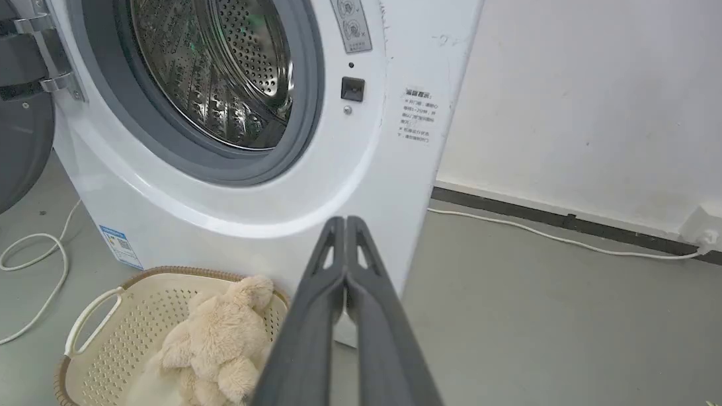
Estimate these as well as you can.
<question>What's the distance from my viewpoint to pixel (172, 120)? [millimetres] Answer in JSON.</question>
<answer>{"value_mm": 492}</answer>
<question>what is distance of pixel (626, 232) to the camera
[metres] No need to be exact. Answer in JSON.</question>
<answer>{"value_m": 0.86}</answer>
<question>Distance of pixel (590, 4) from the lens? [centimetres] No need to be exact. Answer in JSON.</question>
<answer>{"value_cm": 63}</answer>
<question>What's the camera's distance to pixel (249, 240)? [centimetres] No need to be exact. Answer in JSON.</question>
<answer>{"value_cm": 48}</answer>
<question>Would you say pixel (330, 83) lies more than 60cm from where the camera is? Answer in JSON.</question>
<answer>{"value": false}</answer>
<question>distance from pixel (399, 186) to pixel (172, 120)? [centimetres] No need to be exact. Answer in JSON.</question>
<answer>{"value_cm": 39}</answer>
